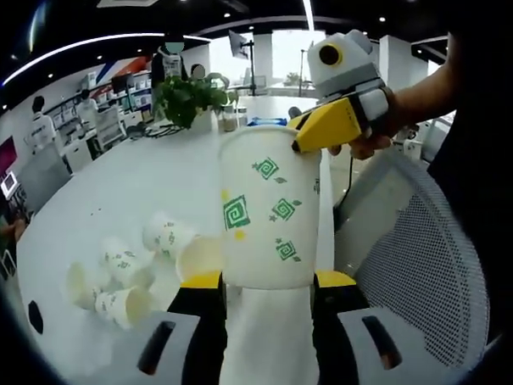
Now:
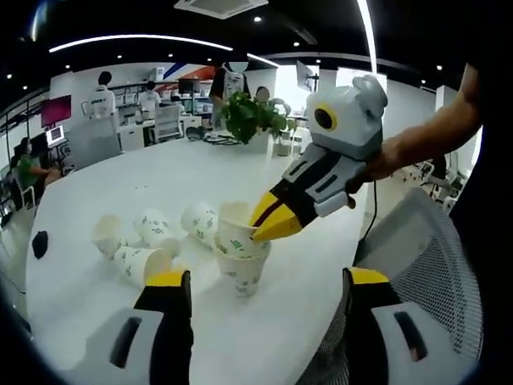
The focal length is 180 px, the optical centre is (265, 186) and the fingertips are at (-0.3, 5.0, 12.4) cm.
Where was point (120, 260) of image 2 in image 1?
[103, 313]
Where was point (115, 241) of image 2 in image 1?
[90, 294]
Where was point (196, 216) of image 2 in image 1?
[156, 234]
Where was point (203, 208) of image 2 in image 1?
[161, 220]
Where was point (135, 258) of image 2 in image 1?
[114, 307]
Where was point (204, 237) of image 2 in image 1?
[171, 255]
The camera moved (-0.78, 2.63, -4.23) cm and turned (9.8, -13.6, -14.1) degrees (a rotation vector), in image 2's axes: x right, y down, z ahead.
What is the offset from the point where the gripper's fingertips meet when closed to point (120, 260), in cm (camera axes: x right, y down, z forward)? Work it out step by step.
In image 1: (103, 313)
Lens distortion: too large to triangulate
Estimated depth: about 18.4 cm
Right of the camera: about -21.5 cm
Down from the camera: about 11.0 cm
From the fingertips = (right, down, depth) - fingertips = (-21.5, 11.0, 18.4) - (-0.3, 5.0, 12.4) = (-21.2, 6.0, 6.0) cm
Between the fingers? no
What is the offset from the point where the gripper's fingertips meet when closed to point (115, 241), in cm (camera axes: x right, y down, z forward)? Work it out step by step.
In image 1: (90, 294)
Lens distortion: too large to triangulate
Estimated depth: about 19.7 cm
Right of the camera: about -23.4 cm
Down from the camera: about 8.5 cm
From the fingertips = (right, down, depth) - fingertips = (-23.4, 8.5, 19.7) - (-0.3, 5.0, 12.4) = (-23.1, 3.5, 7.3) cm
Between the fingers? no
